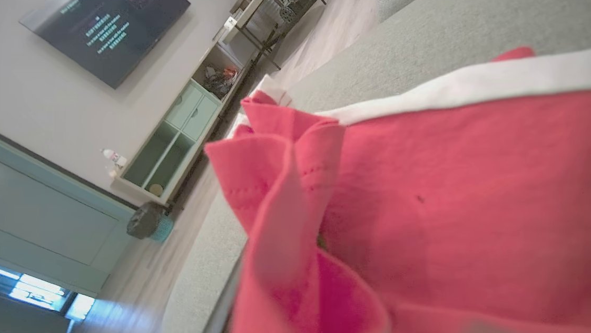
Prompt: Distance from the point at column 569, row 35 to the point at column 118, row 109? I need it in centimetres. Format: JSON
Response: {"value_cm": 244}

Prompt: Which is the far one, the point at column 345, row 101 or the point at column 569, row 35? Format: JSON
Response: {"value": "point at column 345, row 101"}

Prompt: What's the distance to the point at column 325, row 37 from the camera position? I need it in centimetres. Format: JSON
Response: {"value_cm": 159}

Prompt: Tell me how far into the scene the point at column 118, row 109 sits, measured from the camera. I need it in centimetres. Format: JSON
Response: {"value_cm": 197}

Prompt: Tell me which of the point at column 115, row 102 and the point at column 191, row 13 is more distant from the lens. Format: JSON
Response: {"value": "point at column 191, row 13"}

